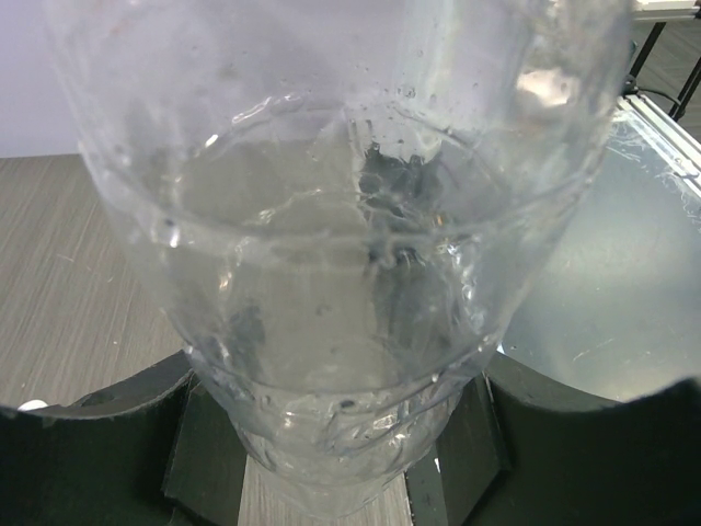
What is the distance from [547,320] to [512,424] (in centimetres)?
46.5

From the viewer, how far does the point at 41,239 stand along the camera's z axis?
1.872 ft

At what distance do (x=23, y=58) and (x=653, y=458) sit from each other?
0.84 m

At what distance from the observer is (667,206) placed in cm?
61.7

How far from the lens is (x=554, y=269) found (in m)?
0.54

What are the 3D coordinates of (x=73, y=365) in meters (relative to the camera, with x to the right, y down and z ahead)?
(-0.292, 0.105, 0.448)

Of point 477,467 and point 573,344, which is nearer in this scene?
point 477,467

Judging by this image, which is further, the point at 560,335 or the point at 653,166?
the point at 653,166

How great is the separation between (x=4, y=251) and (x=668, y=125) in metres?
1.07

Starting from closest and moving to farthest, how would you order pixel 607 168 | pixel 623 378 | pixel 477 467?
pixel 477 467, pixel 623 378, pixel 607 168

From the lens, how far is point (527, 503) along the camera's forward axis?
6.5cm

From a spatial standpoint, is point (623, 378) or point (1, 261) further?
point (1, 261)

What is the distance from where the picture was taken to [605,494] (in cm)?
4.5

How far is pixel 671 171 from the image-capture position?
0.67 meters

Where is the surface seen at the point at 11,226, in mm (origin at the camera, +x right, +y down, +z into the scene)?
(-470, -54, 588)

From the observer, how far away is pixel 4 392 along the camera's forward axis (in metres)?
0.43

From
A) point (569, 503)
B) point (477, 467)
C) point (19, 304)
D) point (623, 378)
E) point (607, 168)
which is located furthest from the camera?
point (607, 168)

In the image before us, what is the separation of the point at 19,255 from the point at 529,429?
67.0 centimetres

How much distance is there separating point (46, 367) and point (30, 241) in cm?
21.4

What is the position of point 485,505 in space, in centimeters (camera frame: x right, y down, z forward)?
(2.6, 4.7, 8.4)

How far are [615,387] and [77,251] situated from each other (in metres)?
0.66

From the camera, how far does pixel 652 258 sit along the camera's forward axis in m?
0.55

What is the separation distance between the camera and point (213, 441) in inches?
3.67
